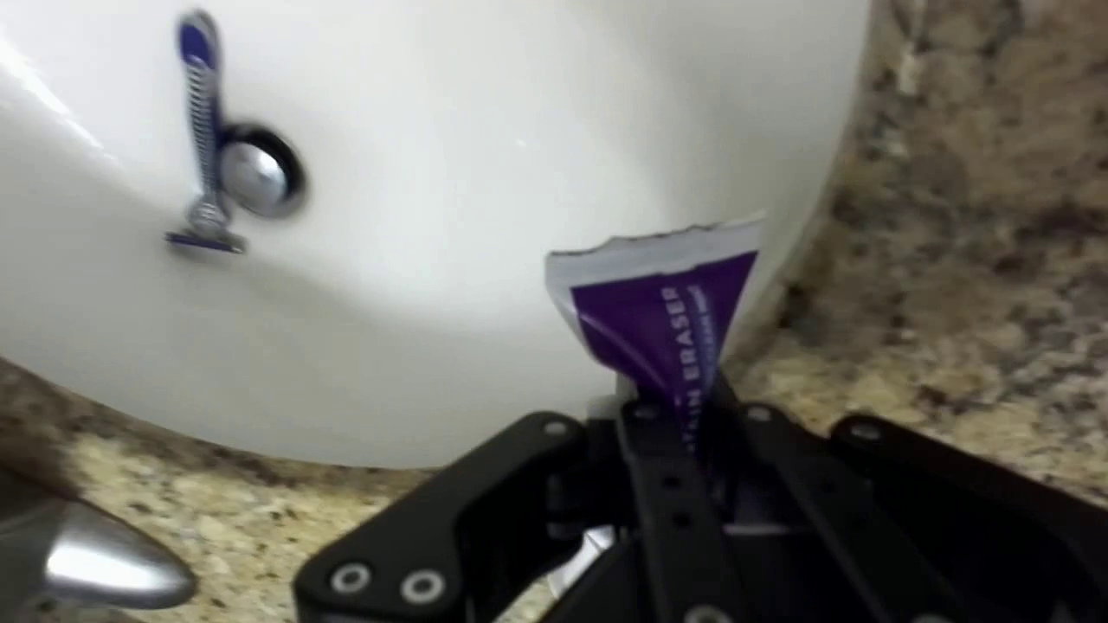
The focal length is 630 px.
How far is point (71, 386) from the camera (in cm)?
25.0
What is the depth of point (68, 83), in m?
0.302
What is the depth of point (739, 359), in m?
0.177
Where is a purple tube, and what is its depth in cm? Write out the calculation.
Location: (666, 320)
Endpoints: (546, 271), (725, 332)
Size in the image = √((725 - 546)² + (332 - 271)²) = 189 px
Actual size ≈ 3.9 cm
Depth = focal length · actual size / size in the image = 630 · 3.9 / 189 = 13.0 cm
